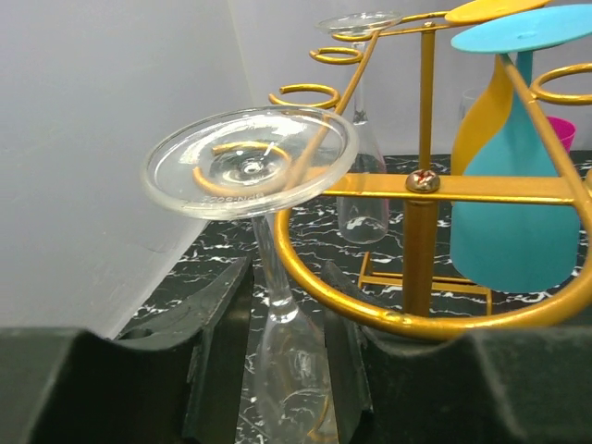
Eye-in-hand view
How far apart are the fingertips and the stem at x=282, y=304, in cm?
1.5cm
